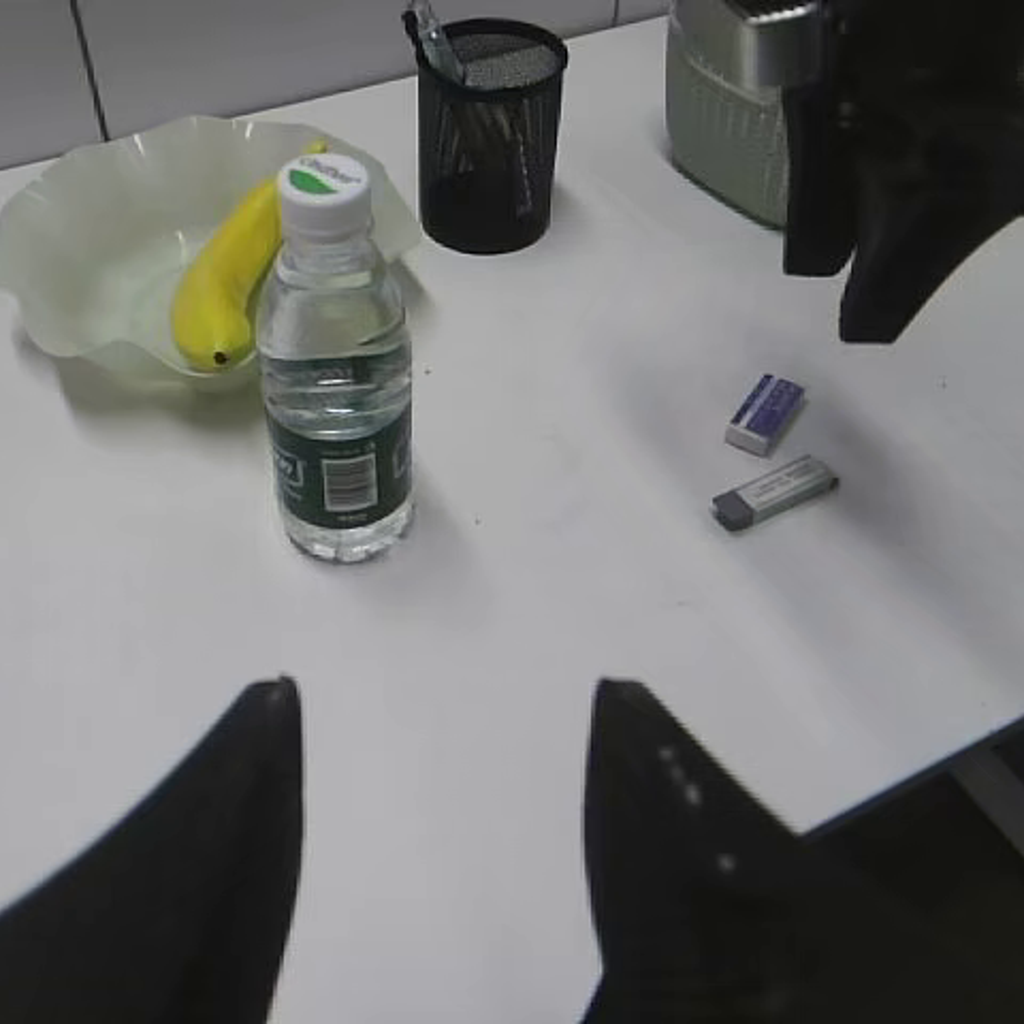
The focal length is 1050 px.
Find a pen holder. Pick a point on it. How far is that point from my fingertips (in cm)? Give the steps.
Where the fingertips would meet: at (439, 747), depth: about 12.0 cm
Pen holder: at (487, 133), depth: about 55.2 cm
Forward = object depth - fingertip depth = 55.2 - 12.0 = 43.2 cm
Right of the fingertips: about 3.3 cm
Down from the fingertips: about -20.9 cm
Total distance = sqrt(forward^2 + right^2 + down^2) = sqrt(43.2^2 + 3.3^2 + (-20.9)^2) = 48.1 cm
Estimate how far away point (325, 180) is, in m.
0.336
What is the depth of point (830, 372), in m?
0.526
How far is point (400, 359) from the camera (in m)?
0.376
